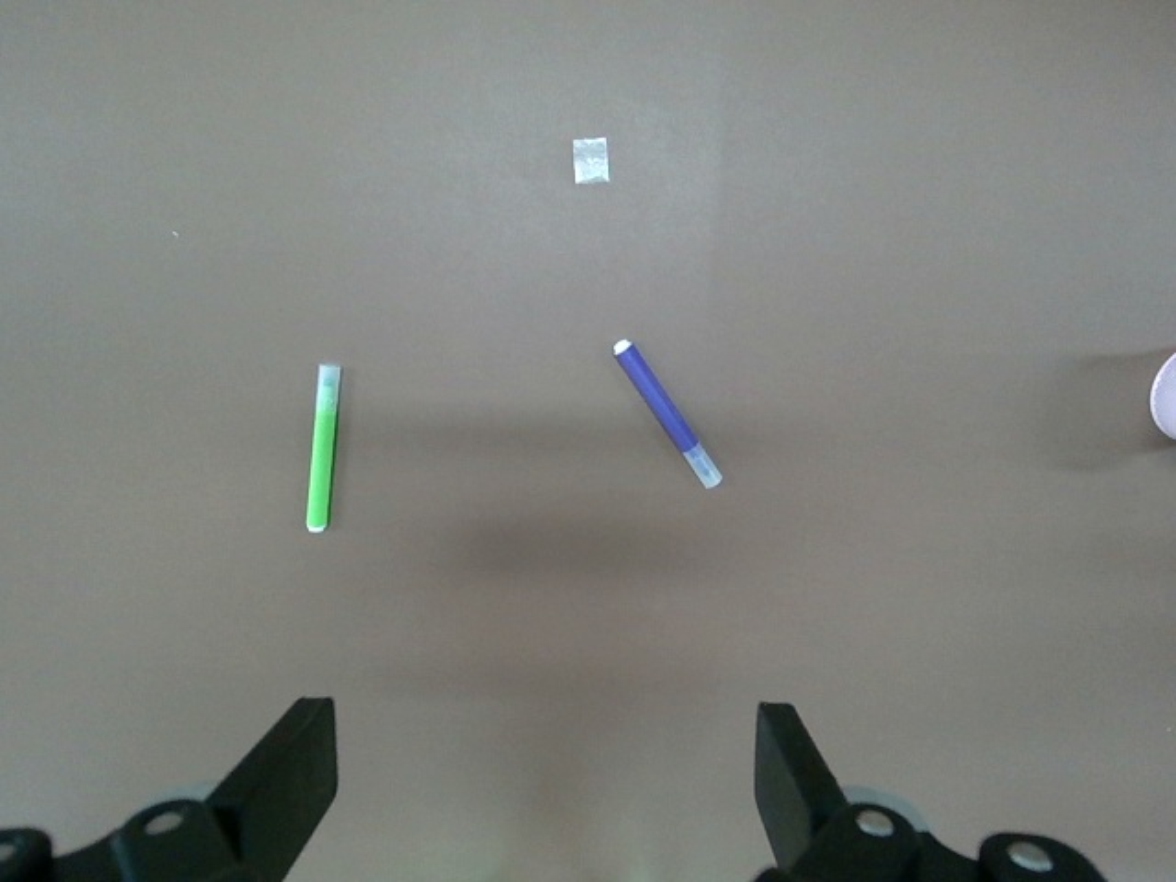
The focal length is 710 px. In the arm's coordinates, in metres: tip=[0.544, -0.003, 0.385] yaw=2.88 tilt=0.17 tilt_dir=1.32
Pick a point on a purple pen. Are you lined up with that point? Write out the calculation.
Purple pen: pixel (666, 412)
Where the gripper would land: (578, 397)
Gap right in the picture ≈ 0.066 m
Gap up in the picture ≈ -0.011 m
Picture right, in the arm's axes = (cos(yaw), sin(yaw)) = (cos(2.88), sin(2.88)) = (-0.966, 0.259)
Picture up, in the arm's axes = (-sin(yaw), cos(yaw)) = (-0.259, -0.966)
Move = gap right × picture right + gap up × picture up = 0.066 × (-0.966, 0.259) + (-0.011) × (-0.259, -0.966) = (-0.061, 0.028) m
Goal = tip + move = (0.544, -0.003) + (-0.061, 0.028) = (0.483, 0.025) m
Length of the move = √((-0.061)² + 0.028²) = 0.067 m
Lined up (within 0.02 m)? 0.067 ≥ 0.02, so no
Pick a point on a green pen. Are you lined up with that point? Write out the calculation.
Green pen: pixel (324, 447)
Where the gripper would land: (578, 397)
Gap right in the picture ≈ -0.195 m
Gap up in the picture ≈ -0.033 m
Picture right, in the arm's axes = (cos(yaw), sin(yaw)) = (cos(2.88), sin(2.88)) = (-0.966, 0.259)
Picture up, in the arm's axes = (-sin(yaw), cos(yaw)) = (-0.259, -0.966)
Move = gap right × picture right + gap up × picture up = -0.195 × (-0.966, 0.259) + (-0.033) × (-0.259, -0.966) = (0.197, -0.019) m
Goal = tip + move = (0.544, -0.003) + (0.197, -0.019) = (0.741, -0.022) m
Length of the move = √(0.197² + (-0.019)²) = 0.198 m
Lined up (within 0.02 m)? 0.198 ≥ 0.02, so no
